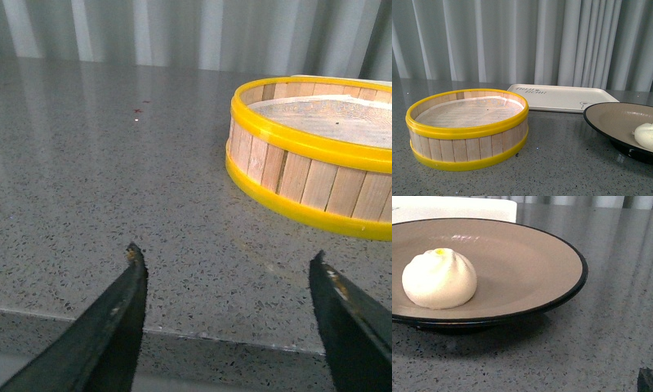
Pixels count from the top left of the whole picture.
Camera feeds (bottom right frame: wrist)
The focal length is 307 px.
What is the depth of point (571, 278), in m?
0.231
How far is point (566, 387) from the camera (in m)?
0.196
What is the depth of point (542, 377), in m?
0.204
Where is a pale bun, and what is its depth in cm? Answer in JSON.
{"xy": [440, 278], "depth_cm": 21.8}
